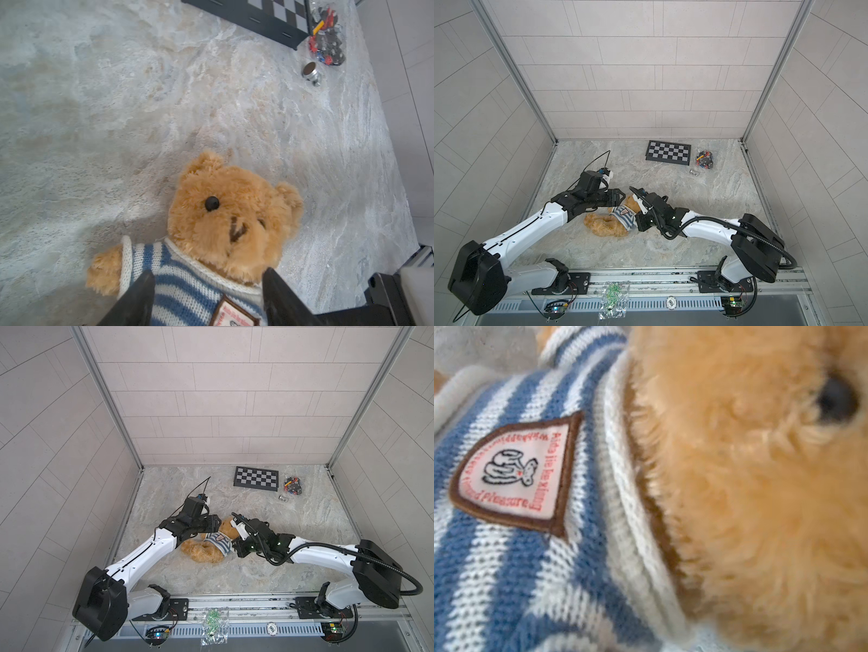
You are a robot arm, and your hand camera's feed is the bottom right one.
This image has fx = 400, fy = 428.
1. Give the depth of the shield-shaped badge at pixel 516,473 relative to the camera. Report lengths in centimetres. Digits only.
10.4
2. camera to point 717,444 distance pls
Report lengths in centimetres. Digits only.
9.4
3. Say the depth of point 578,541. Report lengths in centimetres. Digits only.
9.7
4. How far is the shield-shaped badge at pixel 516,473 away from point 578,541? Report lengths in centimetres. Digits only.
2.5
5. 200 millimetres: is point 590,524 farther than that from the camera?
Nope
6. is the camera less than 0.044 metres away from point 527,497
Nope
